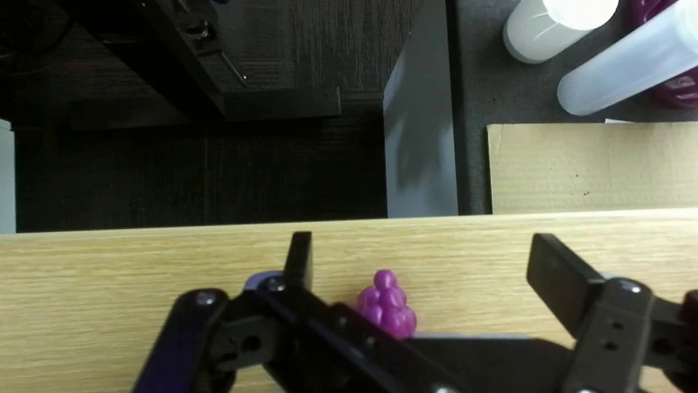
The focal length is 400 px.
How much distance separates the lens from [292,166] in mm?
1011

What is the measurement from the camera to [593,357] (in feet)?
0.259

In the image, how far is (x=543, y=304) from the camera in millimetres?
204

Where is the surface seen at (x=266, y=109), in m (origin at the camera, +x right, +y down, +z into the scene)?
(-0.199, -0.215, 0.969)

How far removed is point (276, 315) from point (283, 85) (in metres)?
0.987

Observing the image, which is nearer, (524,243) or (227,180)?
(524,243)

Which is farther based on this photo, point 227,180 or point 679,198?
point 227,180

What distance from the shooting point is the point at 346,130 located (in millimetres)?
1029

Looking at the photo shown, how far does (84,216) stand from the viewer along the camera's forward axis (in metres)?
0.971

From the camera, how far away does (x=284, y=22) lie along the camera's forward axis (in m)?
1.037

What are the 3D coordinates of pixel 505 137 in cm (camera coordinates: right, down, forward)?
(17.2, -6.7, 43.6)

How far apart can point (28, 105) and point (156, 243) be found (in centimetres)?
106.9

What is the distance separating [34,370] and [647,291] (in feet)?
0.806

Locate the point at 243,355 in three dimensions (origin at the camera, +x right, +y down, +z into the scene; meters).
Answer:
(-0.030, 0.045, 0.113)

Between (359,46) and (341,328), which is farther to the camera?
(359,46)

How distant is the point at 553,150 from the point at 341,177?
2.052 ft

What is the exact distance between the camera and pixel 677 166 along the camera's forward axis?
1.466ft

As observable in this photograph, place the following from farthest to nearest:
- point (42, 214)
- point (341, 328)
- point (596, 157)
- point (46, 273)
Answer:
point (42, 214), point (596, 157), point (46, 273), point (341, 328)

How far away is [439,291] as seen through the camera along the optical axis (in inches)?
7.91

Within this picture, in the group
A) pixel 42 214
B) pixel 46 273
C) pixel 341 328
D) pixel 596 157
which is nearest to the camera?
pixel 341 328

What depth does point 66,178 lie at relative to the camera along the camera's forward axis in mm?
972

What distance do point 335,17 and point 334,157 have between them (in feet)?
1.226

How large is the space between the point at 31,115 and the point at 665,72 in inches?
48.03
